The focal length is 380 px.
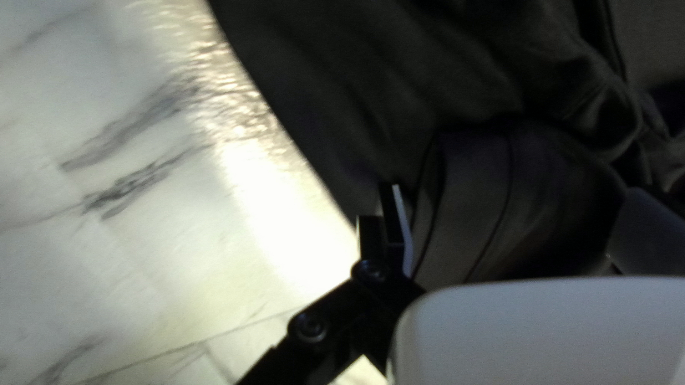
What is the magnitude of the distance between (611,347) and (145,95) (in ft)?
0.537

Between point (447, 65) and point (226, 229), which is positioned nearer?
point (447, 65)

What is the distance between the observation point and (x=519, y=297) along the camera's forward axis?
74mm

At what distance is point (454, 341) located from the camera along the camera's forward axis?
6.7 cm

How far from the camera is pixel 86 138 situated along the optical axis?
0.155m

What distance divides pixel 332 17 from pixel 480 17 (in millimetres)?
58

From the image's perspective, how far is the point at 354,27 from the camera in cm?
14.9

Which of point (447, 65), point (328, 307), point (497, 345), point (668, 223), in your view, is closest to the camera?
point (497, 345)

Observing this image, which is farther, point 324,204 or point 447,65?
point 324,204

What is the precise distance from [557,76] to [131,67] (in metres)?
0.170

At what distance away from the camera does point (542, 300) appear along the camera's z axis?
0.240 feet

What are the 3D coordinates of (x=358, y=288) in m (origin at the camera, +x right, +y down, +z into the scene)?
(0.004, 0.022, 0.098)

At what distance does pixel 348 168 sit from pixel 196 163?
0.067 meters

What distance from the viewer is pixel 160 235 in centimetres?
18.2

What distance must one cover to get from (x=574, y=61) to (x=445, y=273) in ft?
0.354

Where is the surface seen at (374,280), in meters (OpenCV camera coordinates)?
(0.008, 0.020, 0.100)

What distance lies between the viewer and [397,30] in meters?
0.151

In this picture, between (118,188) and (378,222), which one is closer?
(378,222)

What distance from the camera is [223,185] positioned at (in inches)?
6.88

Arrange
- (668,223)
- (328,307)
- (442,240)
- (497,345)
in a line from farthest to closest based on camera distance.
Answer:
(442,240)
(668,223)
(328,307)
(497,345)

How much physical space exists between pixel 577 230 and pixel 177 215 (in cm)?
18.8

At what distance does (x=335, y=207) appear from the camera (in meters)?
0.190

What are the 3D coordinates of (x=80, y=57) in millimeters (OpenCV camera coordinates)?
(-97, -53, 141)
